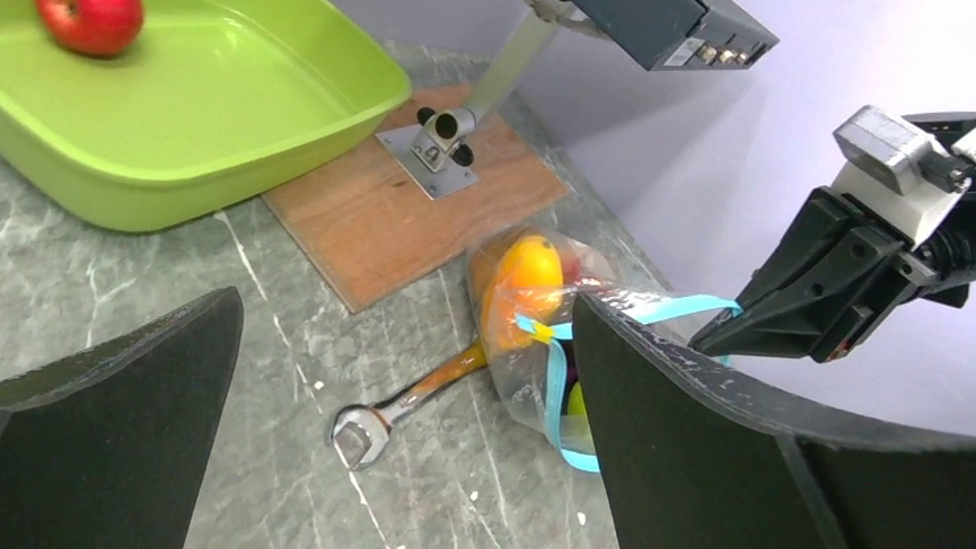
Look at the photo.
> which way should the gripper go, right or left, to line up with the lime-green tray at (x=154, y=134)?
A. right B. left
B. left
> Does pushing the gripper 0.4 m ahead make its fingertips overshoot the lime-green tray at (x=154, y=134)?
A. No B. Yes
B. Yes
